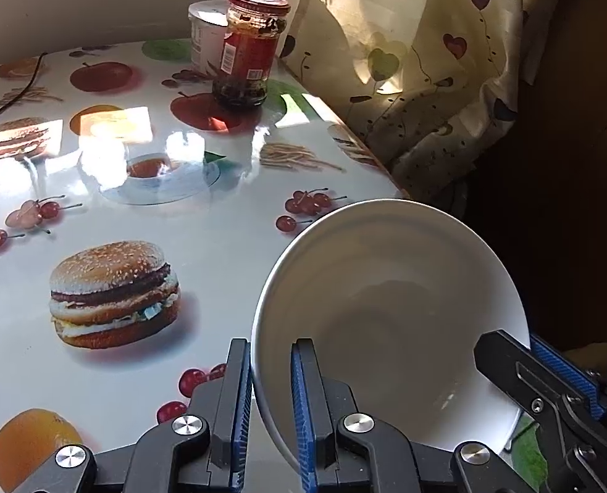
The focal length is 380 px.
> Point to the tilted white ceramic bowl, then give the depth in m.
394,297, 0.16 m
